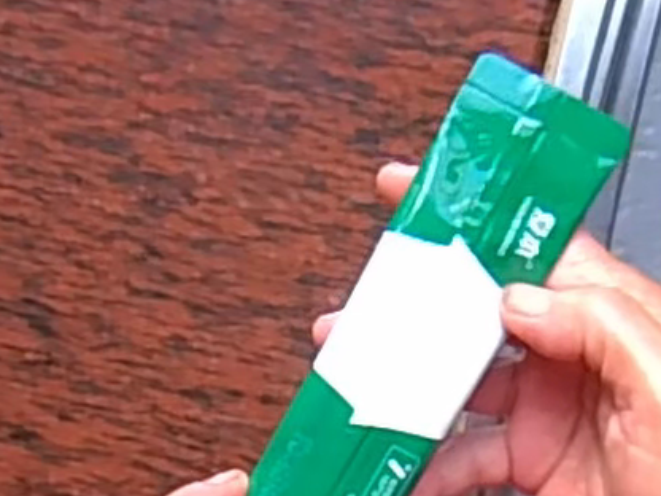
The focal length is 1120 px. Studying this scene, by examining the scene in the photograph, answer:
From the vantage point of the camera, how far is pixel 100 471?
387mm

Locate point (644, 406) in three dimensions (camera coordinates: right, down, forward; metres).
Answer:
(0.073, 0.037, 0.262)

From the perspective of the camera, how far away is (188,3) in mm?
385

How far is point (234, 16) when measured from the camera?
1.261 feet

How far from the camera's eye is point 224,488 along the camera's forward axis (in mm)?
285

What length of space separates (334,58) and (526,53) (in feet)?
0.210

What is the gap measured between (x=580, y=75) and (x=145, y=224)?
15.7cm

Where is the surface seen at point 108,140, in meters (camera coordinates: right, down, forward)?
(-0.077, -0.037, 0.386)

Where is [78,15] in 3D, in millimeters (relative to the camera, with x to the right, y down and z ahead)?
(-87, -80, 387)

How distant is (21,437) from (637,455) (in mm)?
221

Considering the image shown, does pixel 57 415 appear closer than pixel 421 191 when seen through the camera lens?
No

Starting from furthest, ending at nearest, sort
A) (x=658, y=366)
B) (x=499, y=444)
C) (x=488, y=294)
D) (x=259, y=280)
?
(x=259, y=280) > (x=499, y=444) > (x=488, y=294) > (x=658, y=366)

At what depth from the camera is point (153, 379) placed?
387mm

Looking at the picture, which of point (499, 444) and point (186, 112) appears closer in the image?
point (499, 444)

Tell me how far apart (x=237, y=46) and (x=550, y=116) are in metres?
0.132

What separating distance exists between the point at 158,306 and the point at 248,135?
6.6 centimetres

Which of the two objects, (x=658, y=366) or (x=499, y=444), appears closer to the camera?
(x=658, y=366)

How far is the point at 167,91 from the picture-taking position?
38.6cm

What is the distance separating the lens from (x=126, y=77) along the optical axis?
38.6cm

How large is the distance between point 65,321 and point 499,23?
7.06 inches

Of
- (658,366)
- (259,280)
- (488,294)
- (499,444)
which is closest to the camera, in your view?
(658,366)

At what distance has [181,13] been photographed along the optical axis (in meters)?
0.385

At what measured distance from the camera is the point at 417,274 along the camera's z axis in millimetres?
289
